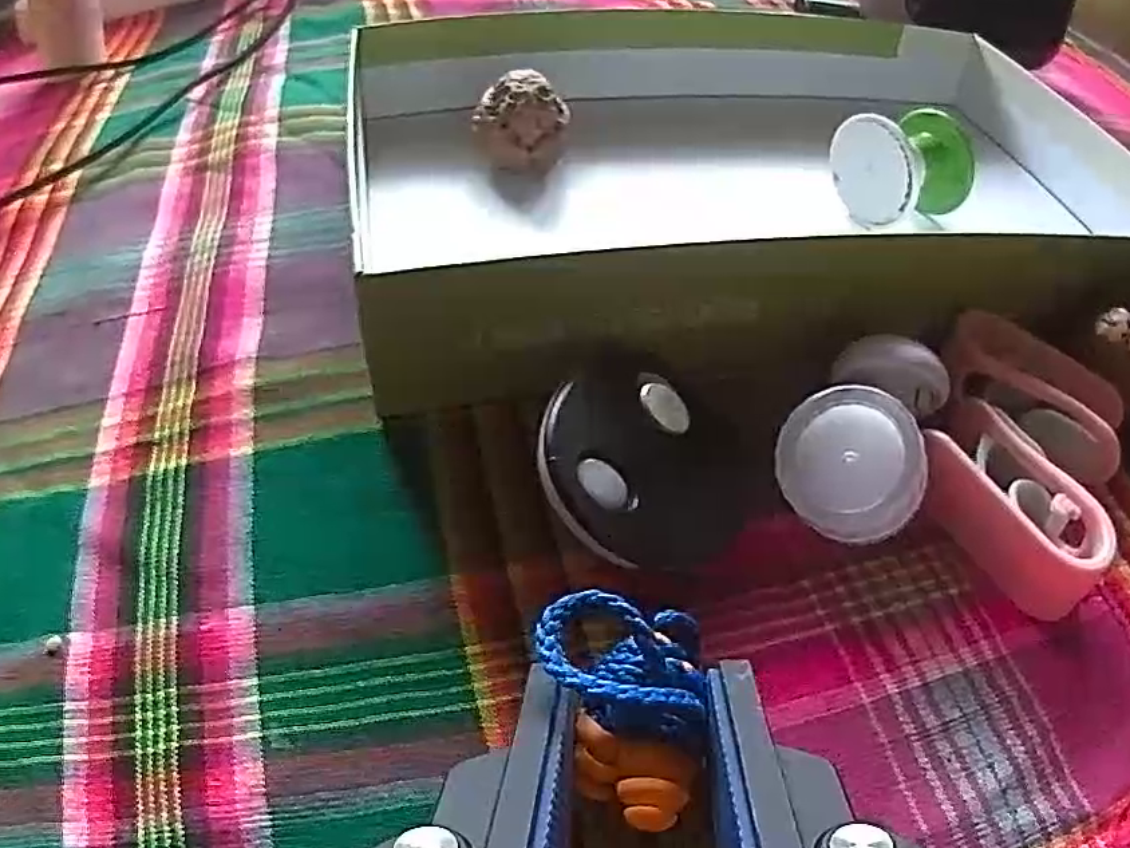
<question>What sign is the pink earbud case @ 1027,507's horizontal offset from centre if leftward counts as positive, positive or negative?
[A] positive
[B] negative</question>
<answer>B</answer>
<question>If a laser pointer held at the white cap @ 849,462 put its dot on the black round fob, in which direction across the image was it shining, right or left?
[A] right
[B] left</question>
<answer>B</answer>
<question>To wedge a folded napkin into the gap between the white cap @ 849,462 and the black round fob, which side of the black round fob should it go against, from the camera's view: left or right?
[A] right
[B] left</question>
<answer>A</answer>
